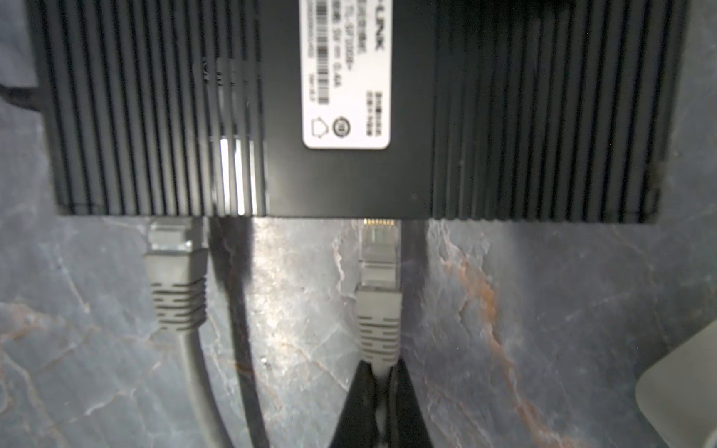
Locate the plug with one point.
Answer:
(378,253)

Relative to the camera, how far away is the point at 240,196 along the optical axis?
0.222 feet

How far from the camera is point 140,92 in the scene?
0.068m

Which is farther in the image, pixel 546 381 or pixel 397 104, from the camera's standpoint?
pixel 546 381

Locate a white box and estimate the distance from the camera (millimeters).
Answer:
[708, 387], 77 millimeters

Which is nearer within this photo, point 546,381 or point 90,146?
point 90,146

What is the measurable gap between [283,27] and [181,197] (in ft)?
0.141

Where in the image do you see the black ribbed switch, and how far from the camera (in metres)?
[349, 105], 0.062 metres

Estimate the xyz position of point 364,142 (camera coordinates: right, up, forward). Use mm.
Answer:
(2, 17, 63)

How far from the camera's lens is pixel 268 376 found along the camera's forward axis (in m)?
0.106

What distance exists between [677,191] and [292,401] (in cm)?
14.5

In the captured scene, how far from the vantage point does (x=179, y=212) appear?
0.071 metres

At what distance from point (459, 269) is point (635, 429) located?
8.6cm

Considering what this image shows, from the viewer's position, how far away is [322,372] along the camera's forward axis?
0.104 m

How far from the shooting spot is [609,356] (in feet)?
0.302

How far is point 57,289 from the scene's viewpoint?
4.28 inches

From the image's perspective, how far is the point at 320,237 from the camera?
95 millimetres

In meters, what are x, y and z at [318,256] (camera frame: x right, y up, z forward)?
(-0.013, -0.010, 0.096)

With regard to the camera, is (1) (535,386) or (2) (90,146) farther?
(1) (535,386)
